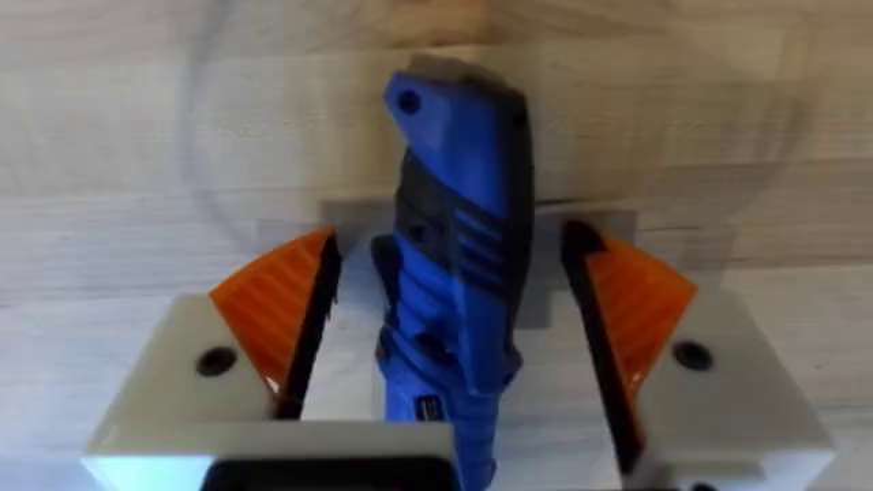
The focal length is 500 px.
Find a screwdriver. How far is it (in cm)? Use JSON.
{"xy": [457, 274], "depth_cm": 18.2}
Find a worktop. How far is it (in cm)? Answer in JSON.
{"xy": [124, 124], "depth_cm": 17.9}
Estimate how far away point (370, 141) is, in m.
0.181
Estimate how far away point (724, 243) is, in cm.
19.9
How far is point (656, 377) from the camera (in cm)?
11.4
